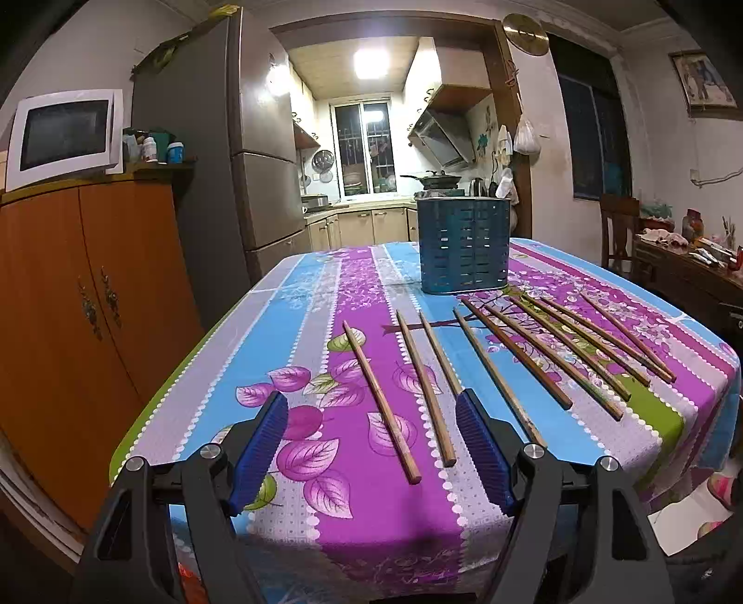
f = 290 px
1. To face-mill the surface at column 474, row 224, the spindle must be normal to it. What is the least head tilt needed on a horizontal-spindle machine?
around 1 deg
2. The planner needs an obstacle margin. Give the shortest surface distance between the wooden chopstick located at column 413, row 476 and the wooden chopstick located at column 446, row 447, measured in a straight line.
around 1.8 cm
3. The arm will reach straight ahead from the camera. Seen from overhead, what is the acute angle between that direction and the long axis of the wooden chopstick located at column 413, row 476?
around 13 deg
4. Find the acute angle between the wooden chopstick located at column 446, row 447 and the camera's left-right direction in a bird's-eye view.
around 86 deg
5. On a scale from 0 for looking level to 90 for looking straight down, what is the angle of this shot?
around 22 deg
